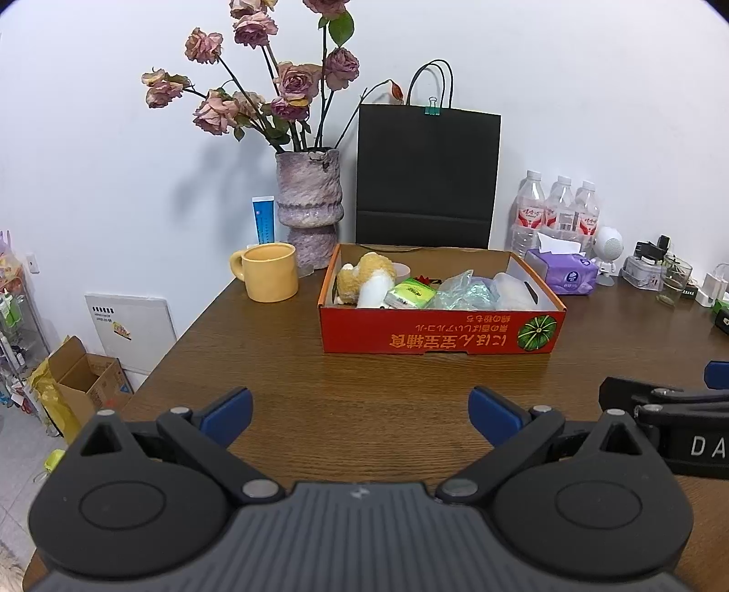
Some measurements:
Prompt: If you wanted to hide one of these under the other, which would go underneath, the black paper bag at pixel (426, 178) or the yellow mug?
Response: The yellow mug

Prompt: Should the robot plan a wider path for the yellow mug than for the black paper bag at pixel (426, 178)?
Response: No

